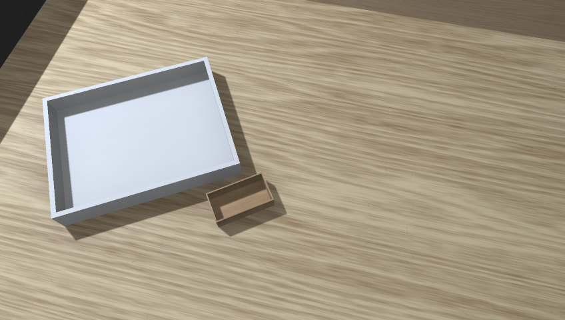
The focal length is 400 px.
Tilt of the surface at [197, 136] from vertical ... 90°
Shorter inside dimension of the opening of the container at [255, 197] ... 3.7 cm
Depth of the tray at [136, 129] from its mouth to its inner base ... 2.5 cm
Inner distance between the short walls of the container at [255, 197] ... 7.1 cm
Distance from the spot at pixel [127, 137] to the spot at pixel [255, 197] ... 19.3 cm
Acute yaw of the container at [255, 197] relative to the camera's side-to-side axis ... 23°
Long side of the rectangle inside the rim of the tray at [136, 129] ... 21.5 cm
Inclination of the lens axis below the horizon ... 64°
